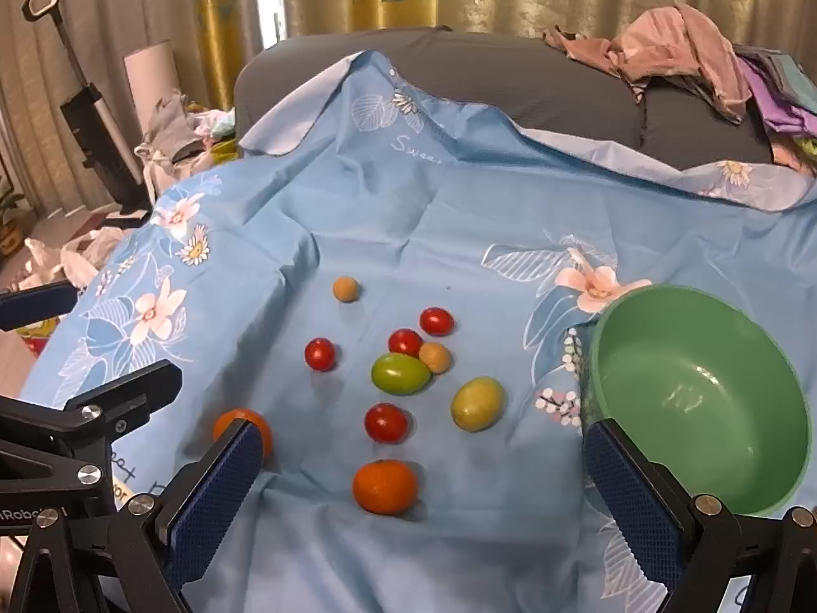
Between the green bowl and the blue flowered cloth, which is at greater depth? -> The green bowl
I'm about to grab the green fruit at [396, 373]. How wide is it? -> Roughly 4.3 centimeters
I want to know how far the green fruit at [396, 373] is from the camera. -> Roughly 29.7 centimeters
